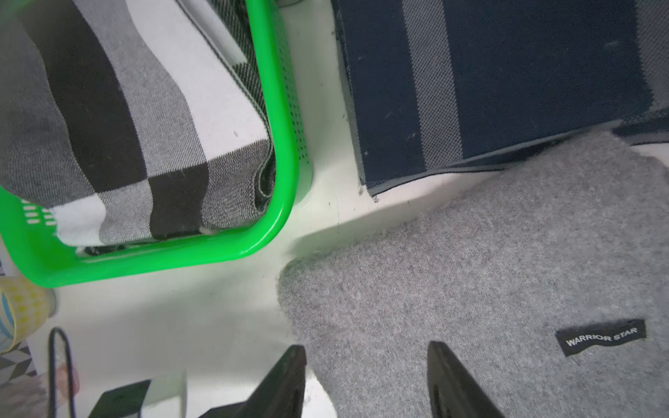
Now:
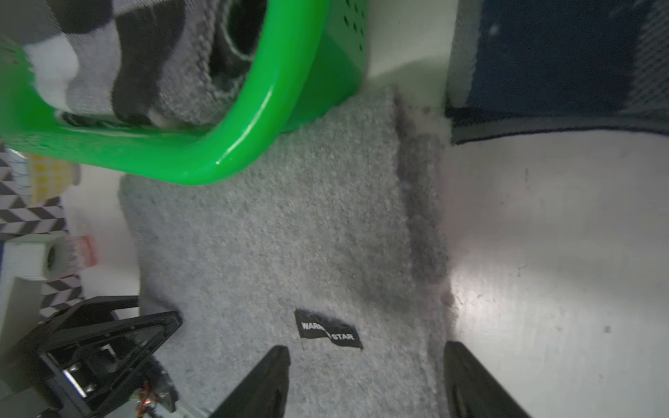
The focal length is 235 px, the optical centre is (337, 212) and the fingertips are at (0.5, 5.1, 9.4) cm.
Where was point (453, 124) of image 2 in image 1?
[367, 188]
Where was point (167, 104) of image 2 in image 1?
[209, 221]
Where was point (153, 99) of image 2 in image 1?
[197, 220]
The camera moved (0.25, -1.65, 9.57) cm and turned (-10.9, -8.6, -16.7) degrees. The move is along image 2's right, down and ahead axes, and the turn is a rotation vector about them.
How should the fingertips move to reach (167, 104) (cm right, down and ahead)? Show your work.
Same point in image 1: (209, 221)
Lens distortion: small
Corrected for the turn = (209, 221) rotated by (10.9, 8.6, 16.7) degrees = (258, 147)
Disparity in x = 258 - 167 = 91 px
Pixels from centre = 258 - 337 = -79 px
Depth = (focal length · move right - pixels from centre · move ahead) / disparity = (235 · 0.25 - (-79) · 9.57) / 91 = (58.75 - (-756.03)) / 91 = 814.78 / 91 = 9.0 cm
Right of the camera ≈ -6.5 cm
Down from the camera ≈ -3.8 cm
From the fingertips = (right, down, depth) - fingertips = (-6.5, -3.8, 9.0) - (0.5, 5.1, 9.4) = (-7.0, -8.9, -0.4) cm
Between the fingers? no
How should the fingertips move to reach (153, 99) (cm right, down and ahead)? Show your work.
Same point in image 1: (197, 220)
Lens distortion: small
Corrected for the turn = (197, 220) rotated by (10.9, 8.6, 16.7) degrees = (248, 143)
Disparity in x = 248 - 153 = 95 px
Pixels from centre = 248 - 337 = -89 px
Depth = (focal length · move right - pixels from centre · move ahead) / disparity = (235 · 0.25 - (-89) · 9.57) / 95 = (58.75 - (-851.73)) / 95 = 910.48 / 95 = 9.6 cm
Right of the camera ≈ -7.6 cm
Down from the camera ≈ -4.3 cm
From the fingertips = (right, down, depth) - fingertips = (-7.6, -4.3, 9.6) - (0.5, 5.1, 9.4) = (-8.1, -9.4, 0.2) cm
Between the fingers? no
